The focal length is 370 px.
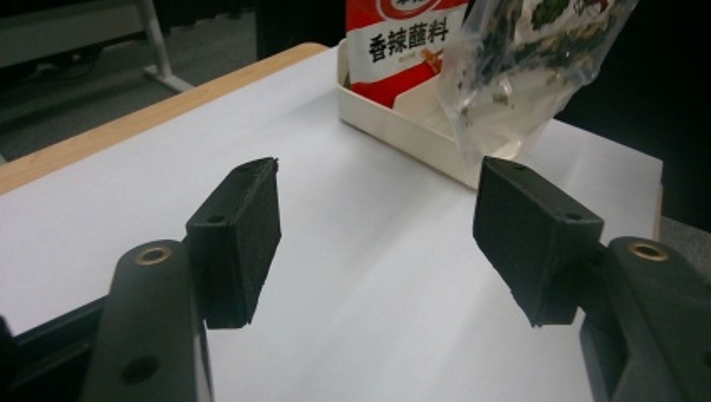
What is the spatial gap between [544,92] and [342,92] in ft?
0.720

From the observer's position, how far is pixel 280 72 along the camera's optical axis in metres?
0.541

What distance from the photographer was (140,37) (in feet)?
6.641

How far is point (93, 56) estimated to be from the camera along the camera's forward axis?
70.55 inches

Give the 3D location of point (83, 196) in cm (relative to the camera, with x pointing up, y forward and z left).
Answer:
(0.4, 33.1, 25.0)

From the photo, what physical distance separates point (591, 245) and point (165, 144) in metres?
0.416

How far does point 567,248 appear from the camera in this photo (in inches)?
2.98

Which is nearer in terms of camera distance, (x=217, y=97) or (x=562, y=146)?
(x=562, y=146)

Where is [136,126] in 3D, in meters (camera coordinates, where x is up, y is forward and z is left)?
(0.089, 0.430, 0.260)

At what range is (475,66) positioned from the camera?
209mm

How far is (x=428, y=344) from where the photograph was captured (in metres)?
0.262

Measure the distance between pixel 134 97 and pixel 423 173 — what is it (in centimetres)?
170.5

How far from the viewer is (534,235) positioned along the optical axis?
0.082 metres

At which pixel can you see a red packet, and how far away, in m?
(403, 42), 0.401 m

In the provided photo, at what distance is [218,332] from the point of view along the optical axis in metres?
0.253

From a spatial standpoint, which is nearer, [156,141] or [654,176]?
[156,141]

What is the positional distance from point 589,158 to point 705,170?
0.609 metres

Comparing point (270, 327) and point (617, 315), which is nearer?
point (617, 315)
